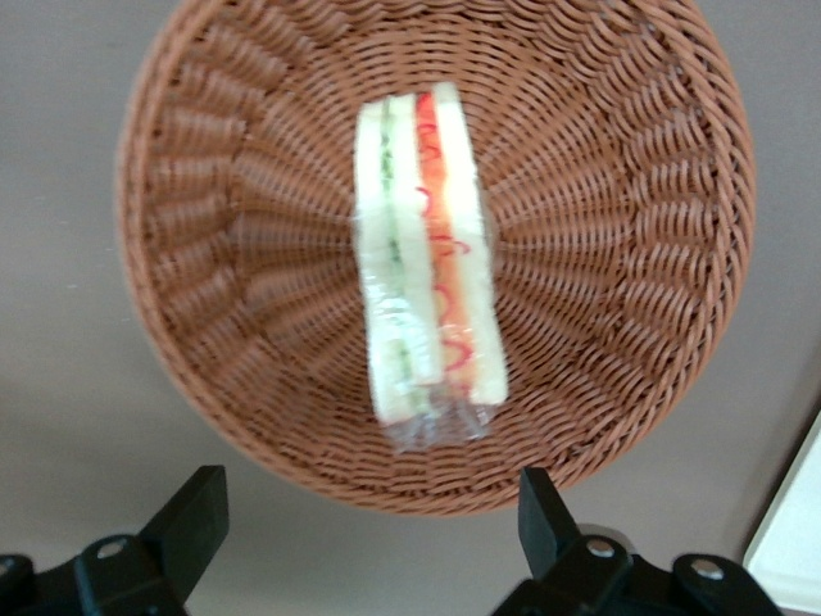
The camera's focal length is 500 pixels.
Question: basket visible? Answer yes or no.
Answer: yes

